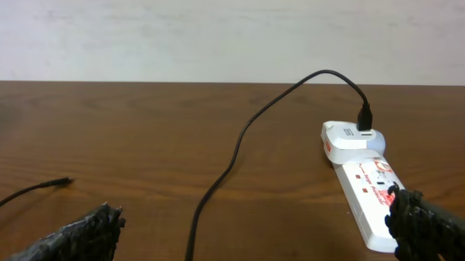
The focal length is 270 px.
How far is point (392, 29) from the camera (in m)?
0.55
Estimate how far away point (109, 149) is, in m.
0.40
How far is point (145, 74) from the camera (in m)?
0.61
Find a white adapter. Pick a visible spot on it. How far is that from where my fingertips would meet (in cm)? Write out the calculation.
Where the fingertips would meet: at (243, 224), depth: about 9.5 cm
White adapter: at (354, 147), depth: about 32.4 cm
Forward = object depth - fingertip depth = 32.4 - 9.5 = 22.9 cm
Right of the fingertips: about 13.1 cm
Down from the fingertips: about -0.7 cm
Total distance = sqrt(forward^2 + right^2 + down^2) = sqrt(22.9^2 + 13.1^2 + (-0.7)^2) = 26.4 cm
